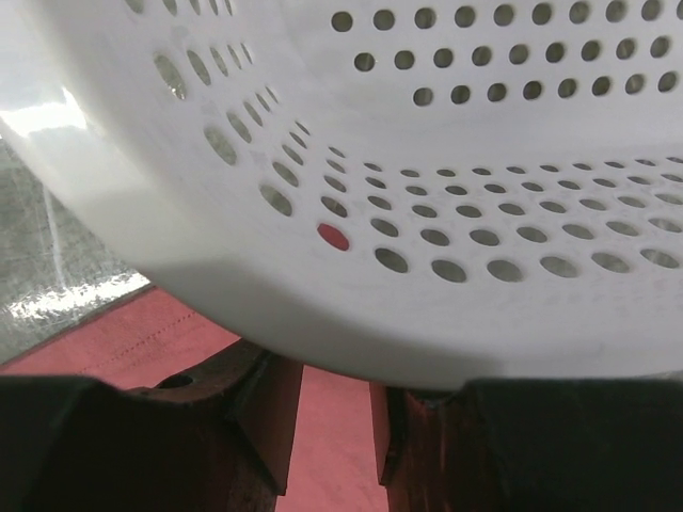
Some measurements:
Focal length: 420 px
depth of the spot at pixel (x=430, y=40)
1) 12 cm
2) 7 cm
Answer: 1
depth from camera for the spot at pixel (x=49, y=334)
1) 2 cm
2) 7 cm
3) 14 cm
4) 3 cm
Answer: 3
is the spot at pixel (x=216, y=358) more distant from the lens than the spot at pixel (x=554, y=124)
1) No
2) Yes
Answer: 1
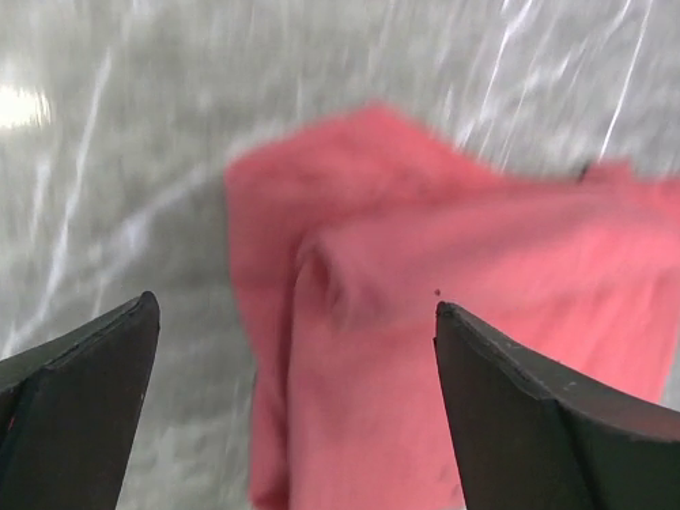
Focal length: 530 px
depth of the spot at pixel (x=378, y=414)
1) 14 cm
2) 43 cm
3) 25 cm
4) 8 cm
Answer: 3
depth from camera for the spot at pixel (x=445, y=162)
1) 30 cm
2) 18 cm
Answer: 1
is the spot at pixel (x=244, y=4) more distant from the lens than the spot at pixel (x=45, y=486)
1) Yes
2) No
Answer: 1
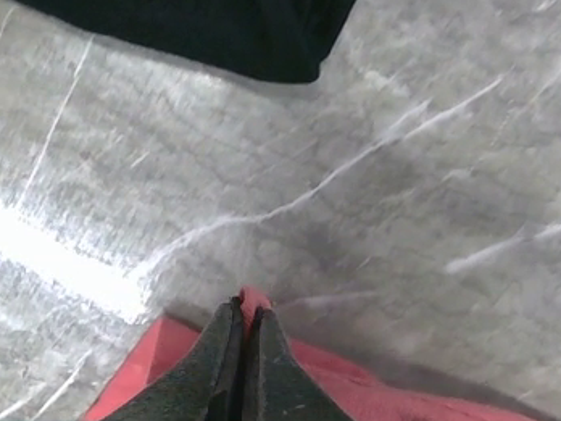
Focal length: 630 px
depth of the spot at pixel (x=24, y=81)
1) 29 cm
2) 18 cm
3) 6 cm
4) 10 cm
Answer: 2
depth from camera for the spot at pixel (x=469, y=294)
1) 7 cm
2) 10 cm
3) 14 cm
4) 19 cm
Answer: 4
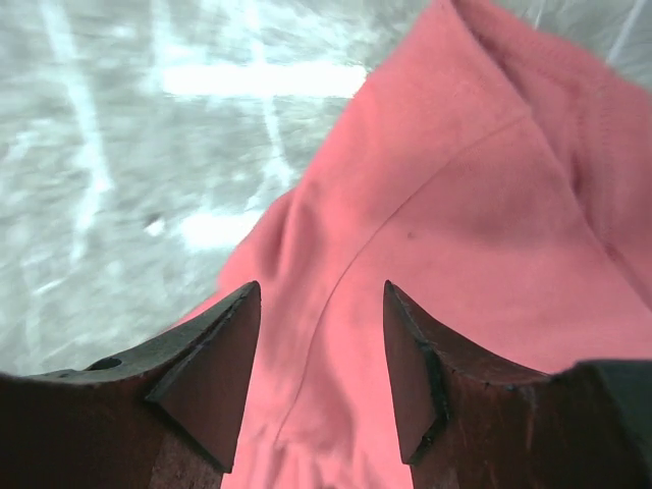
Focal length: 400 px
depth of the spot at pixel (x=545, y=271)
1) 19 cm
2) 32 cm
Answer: 1
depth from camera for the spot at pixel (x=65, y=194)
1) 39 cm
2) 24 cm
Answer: 2
